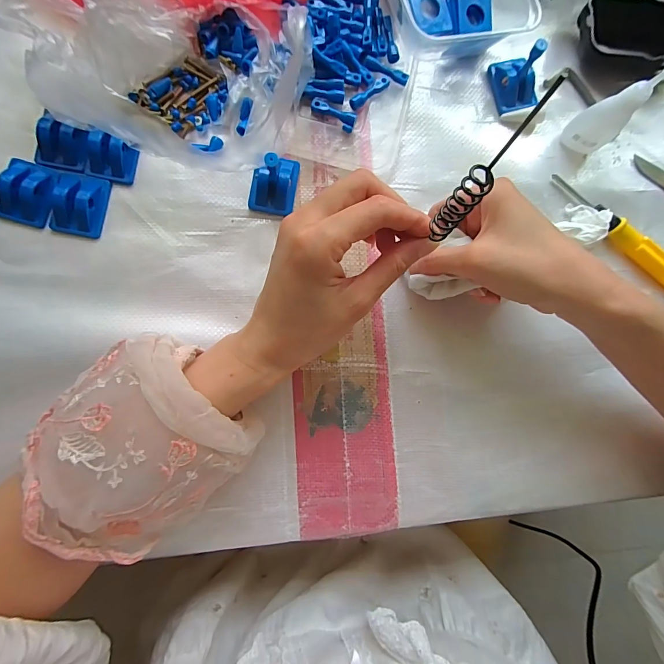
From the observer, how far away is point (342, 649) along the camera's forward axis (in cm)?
27.7

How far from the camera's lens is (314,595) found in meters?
0.325

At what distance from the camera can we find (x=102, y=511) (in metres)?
0.191

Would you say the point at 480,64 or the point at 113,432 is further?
the point at 480,64

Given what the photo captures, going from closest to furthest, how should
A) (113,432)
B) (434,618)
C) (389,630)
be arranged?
(113,432)
(389,630)
(434,618)

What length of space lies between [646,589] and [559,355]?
0.593 feet

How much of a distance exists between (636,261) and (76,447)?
428 millimetres

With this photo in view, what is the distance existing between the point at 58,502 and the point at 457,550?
1.193 ft

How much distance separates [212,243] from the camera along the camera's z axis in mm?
279

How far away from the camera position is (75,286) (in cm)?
26.4

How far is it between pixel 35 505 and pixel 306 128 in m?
0.300

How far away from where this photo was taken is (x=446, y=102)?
12.03 inches

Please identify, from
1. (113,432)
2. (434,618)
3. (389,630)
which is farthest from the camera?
(434,618)

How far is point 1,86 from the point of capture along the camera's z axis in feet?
0.885

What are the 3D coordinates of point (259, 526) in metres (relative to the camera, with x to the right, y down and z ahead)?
(-0.053, 0.141, 0.271)

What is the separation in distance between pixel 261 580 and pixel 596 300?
38.1 centimetres

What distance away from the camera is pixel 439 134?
0.983ft

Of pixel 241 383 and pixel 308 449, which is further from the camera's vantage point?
pixel 308 449

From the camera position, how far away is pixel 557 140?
314 mm

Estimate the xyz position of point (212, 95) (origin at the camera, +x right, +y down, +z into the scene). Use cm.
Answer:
(-9.3, -18.4, 28.1)

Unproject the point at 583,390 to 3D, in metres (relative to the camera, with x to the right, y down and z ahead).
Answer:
(0.210, 0.049, 0.304)

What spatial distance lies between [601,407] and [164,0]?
46.0cm

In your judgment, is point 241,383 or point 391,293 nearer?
point 241,383
